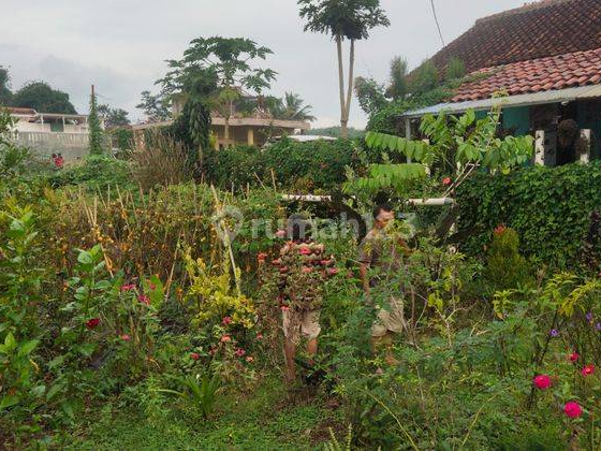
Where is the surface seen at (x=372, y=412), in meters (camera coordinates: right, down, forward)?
(0.41, 1.06, 3.24)

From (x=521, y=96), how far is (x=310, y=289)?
24.6 feet

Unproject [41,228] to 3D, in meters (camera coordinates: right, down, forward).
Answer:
(-1.52, 0.02, 3.40)

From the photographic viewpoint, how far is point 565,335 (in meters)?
4.50

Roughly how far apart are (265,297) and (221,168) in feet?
35.3

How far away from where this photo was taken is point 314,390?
4194mm

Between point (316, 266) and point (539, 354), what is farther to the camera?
point (316, 266)

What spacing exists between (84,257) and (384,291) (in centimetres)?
169

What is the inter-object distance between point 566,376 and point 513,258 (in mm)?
3245

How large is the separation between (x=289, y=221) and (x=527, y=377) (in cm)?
326

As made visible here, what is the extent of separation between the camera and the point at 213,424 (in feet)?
12.7

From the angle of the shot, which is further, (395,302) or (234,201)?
(234,201)

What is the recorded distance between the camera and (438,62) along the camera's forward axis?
16229mm

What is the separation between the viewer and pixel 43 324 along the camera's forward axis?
405cm

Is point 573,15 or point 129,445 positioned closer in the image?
point 129,445

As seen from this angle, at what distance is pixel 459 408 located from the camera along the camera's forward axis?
9.88 feet

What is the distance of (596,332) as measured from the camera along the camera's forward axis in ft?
14.1

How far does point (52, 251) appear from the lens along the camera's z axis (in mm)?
5318

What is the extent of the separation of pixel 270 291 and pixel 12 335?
7.53 ft

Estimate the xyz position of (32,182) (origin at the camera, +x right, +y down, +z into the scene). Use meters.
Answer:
(-1.66, -0.27, 3.61)

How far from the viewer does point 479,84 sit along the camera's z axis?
40.5ft

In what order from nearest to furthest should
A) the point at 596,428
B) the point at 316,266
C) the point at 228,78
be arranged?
the point at 596,428 < the point at 316,266 < the point at 228,78

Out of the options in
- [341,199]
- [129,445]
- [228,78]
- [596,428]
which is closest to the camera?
[596,428]
